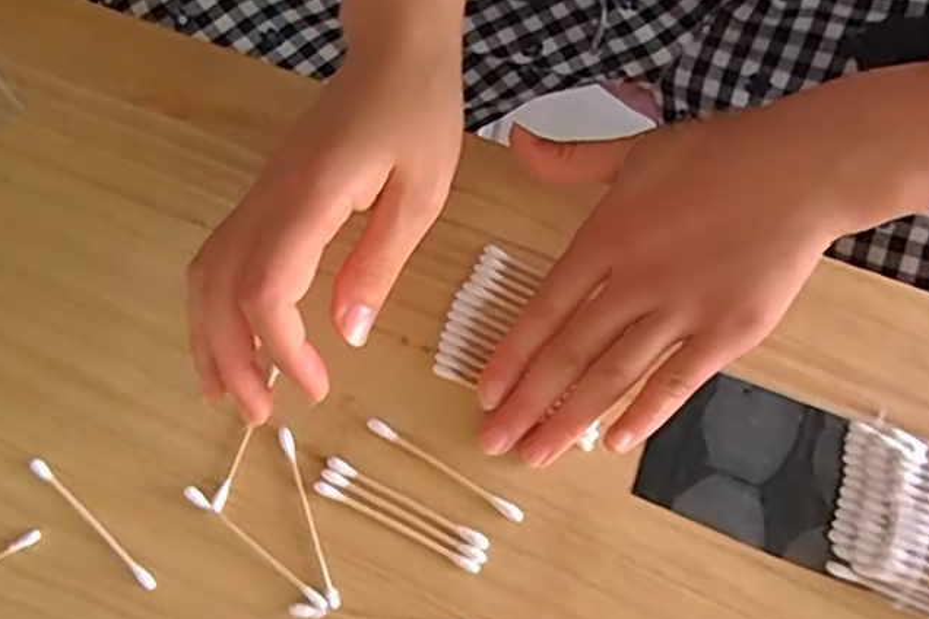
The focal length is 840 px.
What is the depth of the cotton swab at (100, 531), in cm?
33.3
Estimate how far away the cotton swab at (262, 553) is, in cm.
32.7
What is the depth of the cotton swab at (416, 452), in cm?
33.5
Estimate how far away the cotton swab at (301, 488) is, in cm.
33.1
